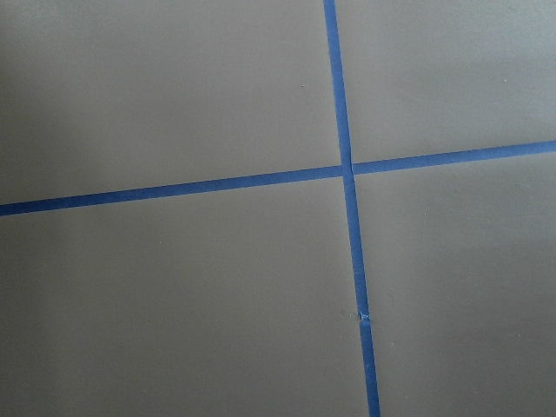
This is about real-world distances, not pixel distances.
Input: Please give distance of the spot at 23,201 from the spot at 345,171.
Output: 292mm
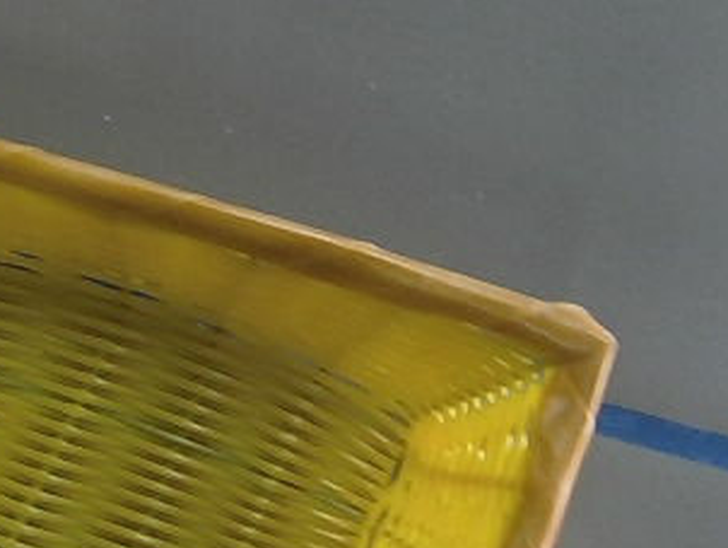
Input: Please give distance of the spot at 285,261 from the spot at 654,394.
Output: 133mm
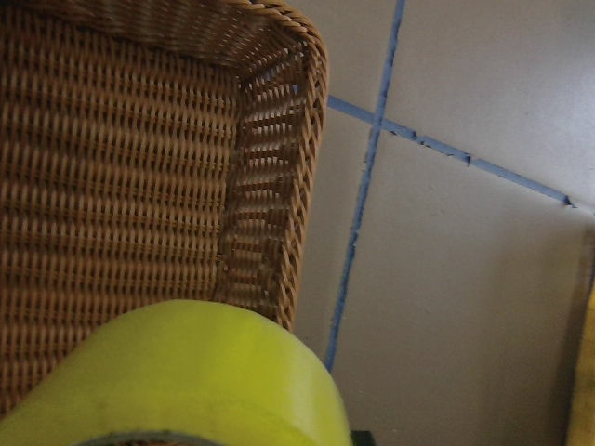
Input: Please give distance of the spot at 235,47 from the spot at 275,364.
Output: 236mm
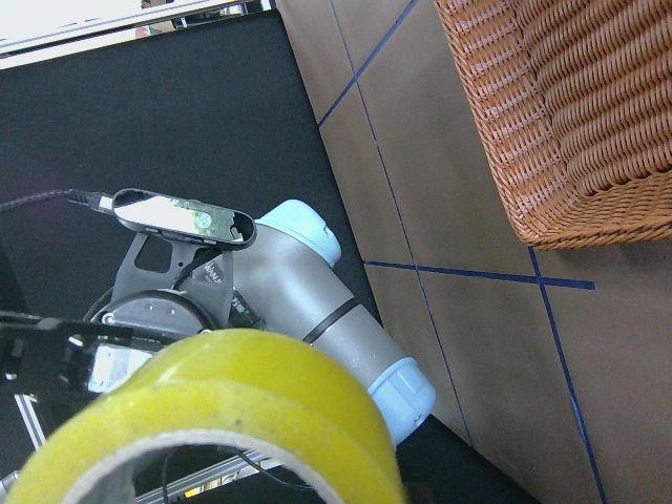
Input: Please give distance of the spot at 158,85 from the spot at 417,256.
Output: 821mm
